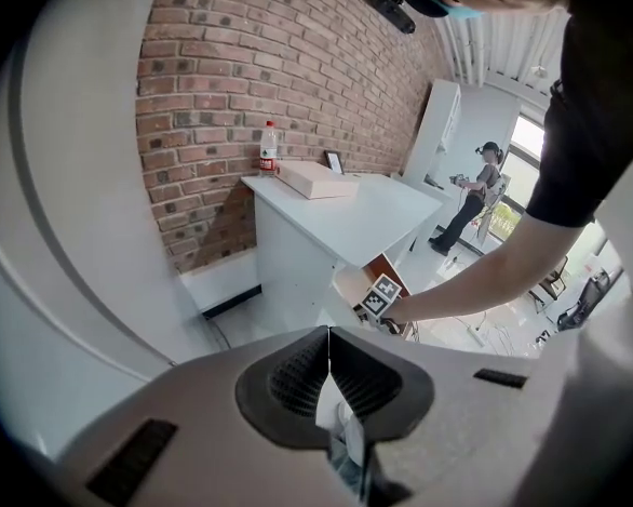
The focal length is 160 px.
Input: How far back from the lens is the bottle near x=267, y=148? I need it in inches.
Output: 22.1 inches
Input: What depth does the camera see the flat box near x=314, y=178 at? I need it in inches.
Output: 20.8 inches
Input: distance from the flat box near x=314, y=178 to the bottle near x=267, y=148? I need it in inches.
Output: 9.7 inches
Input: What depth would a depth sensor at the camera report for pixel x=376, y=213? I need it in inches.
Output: 22.3 inches
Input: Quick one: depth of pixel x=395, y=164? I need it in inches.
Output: 59.7 inches
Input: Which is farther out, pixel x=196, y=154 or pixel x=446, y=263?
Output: pixel x=446, y=263
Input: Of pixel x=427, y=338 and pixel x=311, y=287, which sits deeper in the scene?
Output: pixel x=427, y=338
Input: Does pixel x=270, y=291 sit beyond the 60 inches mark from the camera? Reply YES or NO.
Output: NO
